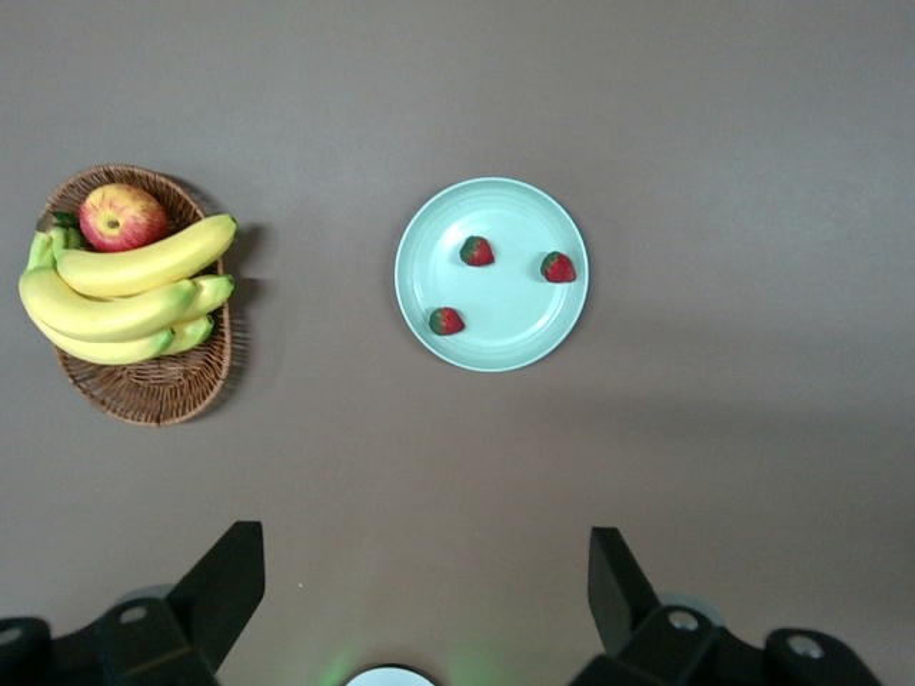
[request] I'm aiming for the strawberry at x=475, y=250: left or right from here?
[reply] right
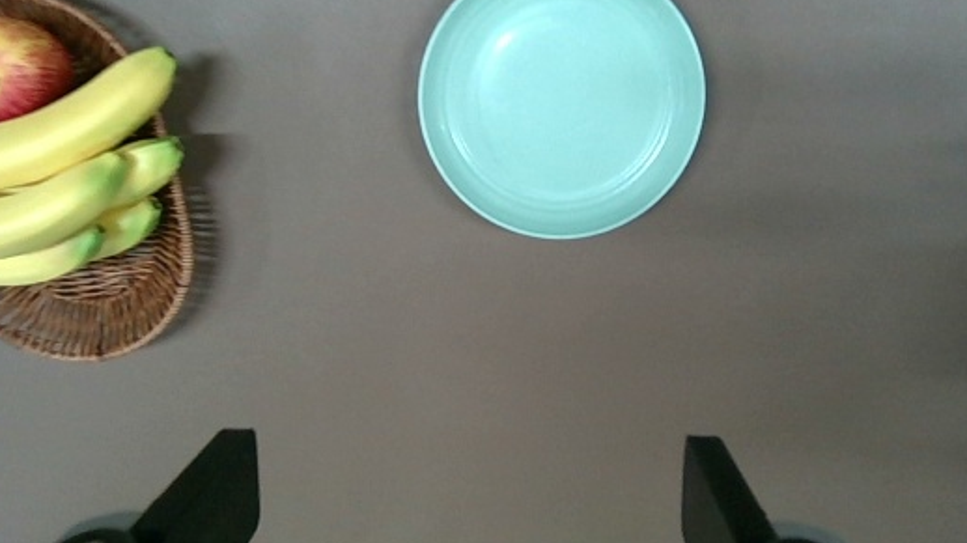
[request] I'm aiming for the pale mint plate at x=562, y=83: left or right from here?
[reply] right
